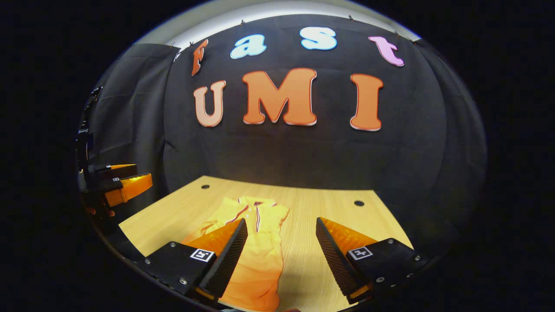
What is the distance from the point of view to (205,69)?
0.590 m

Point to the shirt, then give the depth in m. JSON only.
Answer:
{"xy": [256, 251], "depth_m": 0.285}

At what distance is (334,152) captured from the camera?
596 millimetres

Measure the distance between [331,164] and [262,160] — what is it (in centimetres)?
34.4

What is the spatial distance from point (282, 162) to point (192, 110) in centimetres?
66.1

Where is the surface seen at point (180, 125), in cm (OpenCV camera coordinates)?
(-65.2, -25.9, 74.1)

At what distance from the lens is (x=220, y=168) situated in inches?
31.92

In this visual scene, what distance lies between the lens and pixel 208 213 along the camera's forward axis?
45.1 cm

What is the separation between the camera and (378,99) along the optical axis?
0.436 meters

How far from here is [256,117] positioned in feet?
2.035

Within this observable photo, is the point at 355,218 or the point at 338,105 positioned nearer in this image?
the point at 355,218

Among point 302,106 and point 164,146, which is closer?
point 302,106

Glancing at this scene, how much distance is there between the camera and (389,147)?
0.504 metres

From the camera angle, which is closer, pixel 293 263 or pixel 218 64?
pixel 293 263

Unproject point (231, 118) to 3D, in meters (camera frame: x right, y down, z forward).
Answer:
(-0.238, -0.237, 0.664)

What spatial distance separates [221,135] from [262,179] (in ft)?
1.181

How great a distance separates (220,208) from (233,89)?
632mm

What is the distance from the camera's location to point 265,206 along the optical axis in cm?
52.0
